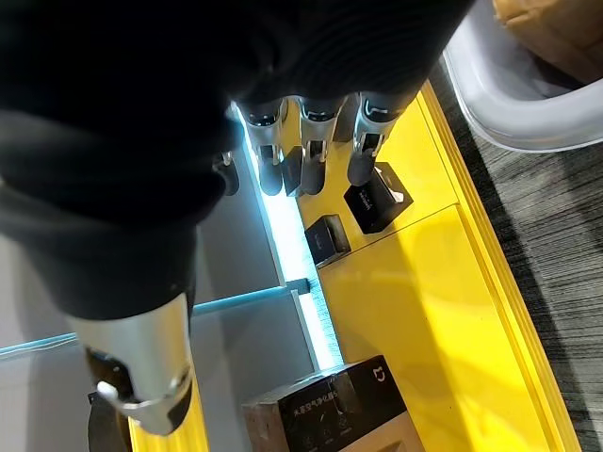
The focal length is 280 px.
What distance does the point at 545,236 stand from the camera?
48.3 cm

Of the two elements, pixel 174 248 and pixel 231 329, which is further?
pixel 231 329

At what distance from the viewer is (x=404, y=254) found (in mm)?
508

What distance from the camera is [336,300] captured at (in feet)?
2.270

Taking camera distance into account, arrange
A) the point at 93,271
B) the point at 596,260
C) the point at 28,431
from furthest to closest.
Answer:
1. the point at 28,431
2. the point at 596,260
3. the point at 93,271

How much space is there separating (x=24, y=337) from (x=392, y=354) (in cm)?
92.5

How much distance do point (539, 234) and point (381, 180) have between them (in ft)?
0.935

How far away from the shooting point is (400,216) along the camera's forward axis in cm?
55.3

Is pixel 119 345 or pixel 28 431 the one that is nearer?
pixel 119 345

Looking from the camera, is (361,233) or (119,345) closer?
(119,345)

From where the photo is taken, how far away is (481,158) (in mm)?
550

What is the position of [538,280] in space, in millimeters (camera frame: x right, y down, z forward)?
(434, 76, 496)

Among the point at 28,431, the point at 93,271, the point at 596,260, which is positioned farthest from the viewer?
the point at 28,431

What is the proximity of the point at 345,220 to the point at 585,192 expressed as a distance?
39.0cm

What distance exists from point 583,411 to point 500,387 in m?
0.193

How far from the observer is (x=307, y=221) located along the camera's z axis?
75.7 centimetres

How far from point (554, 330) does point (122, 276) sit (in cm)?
66.2

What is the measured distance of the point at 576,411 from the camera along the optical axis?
18.09 inches

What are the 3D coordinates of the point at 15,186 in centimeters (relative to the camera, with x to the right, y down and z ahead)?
(-4.9, -0.9, 5.0)

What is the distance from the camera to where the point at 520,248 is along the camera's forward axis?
513mm

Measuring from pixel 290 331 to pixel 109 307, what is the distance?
923 mm

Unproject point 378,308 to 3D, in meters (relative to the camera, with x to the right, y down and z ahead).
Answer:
(0.172, 0.142, 0.567)

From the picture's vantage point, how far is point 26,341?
0.748 meters
